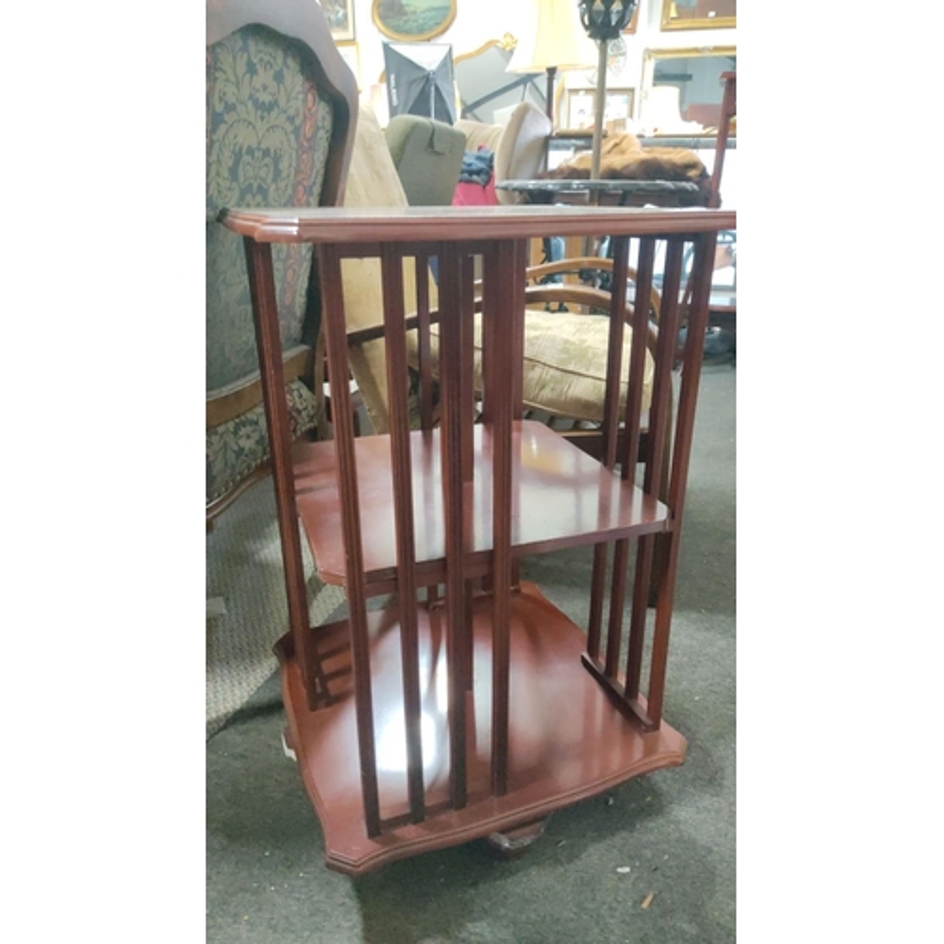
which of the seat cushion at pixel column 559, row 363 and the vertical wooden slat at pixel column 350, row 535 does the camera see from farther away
the seat cushion
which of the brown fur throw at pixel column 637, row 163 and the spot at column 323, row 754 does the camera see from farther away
the brown fur throw at pixel column 637, row 163
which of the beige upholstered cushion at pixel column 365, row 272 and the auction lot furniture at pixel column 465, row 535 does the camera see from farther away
the beige upholstered cushion
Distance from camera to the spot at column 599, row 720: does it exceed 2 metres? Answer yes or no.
no
